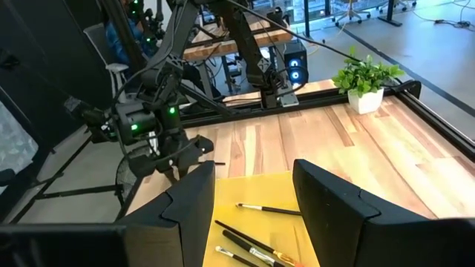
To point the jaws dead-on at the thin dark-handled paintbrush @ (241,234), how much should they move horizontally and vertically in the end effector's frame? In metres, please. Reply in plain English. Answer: To center the thin dark-handled paintbrush @ (241,234) on the tool axis, the gripper moves 0.002 m left and 0.272 m down.
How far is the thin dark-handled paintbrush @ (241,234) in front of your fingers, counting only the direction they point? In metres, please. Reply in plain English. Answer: Along where the gripper points, the separation between its tips and the thin dark-handled paintbrush @ (241,234) is 0.246 m.
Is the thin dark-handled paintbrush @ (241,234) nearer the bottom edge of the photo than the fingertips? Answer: Yes.
